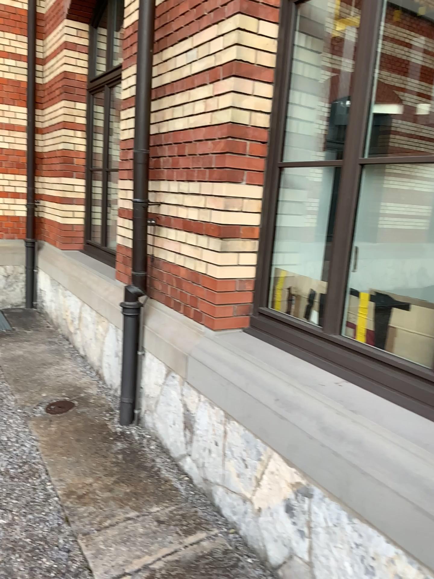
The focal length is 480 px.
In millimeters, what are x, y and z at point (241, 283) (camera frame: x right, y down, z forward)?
(137, -2, 2568)

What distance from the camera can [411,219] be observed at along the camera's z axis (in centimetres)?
235

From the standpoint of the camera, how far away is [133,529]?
2.22 meters

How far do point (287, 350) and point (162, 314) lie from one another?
38.0 inches

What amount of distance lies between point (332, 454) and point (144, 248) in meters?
1.87

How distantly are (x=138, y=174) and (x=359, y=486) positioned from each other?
2.15 m

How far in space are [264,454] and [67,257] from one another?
11.0 ft

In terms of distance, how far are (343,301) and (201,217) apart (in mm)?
920

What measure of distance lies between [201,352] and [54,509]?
1.04m

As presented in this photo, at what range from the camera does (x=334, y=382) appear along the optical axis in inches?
77.9

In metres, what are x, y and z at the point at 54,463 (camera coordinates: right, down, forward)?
(-0.91, 1.01, 2.69)

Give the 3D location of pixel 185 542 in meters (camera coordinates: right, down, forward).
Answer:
(-0.14, 1.16, 2.15)

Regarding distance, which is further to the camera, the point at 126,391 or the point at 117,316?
the point at 117,316

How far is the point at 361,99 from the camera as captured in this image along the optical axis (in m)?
2.15

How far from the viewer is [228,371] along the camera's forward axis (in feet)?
7.54

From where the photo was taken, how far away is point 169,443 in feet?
9.23

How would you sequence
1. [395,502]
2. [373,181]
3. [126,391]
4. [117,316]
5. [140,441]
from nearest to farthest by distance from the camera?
[395,502] < [373,181] < [140,441] < [126,391] < [117,316]

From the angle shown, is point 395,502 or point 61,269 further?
point 61,269

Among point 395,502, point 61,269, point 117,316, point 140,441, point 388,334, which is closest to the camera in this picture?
point 395,502

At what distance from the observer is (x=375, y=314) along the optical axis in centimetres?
205

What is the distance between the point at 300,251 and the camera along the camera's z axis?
9.34 ft

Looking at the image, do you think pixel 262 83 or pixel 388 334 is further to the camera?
pixel 262 83

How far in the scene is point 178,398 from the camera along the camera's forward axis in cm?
271
